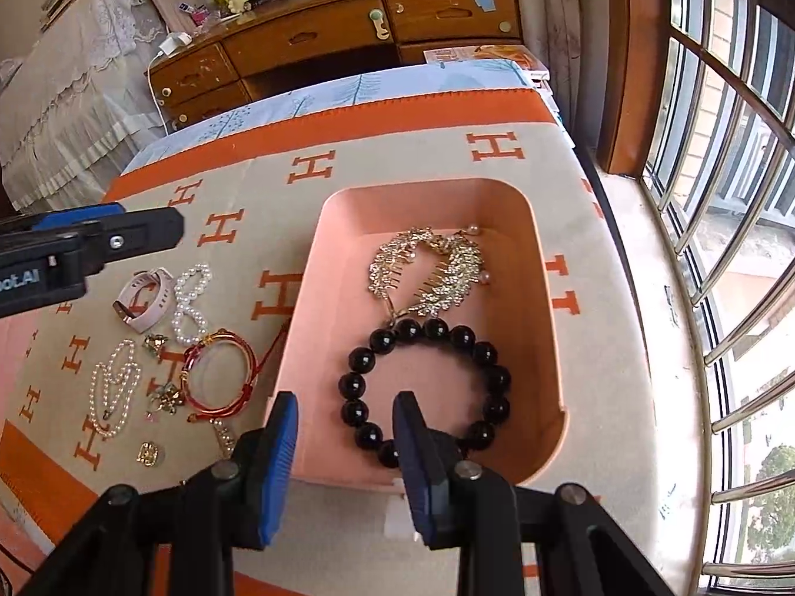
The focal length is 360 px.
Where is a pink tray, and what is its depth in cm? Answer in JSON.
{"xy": [508, 312], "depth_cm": 19.5}
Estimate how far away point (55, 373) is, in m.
0.312
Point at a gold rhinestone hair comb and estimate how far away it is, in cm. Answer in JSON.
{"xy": [462, 270], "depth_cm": 20.4}
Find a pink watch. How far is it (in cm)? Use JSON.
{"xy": [161, 277], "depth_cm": 30.1}
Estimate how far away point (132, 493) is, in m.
0.063
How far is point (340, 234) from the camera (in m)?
0.243
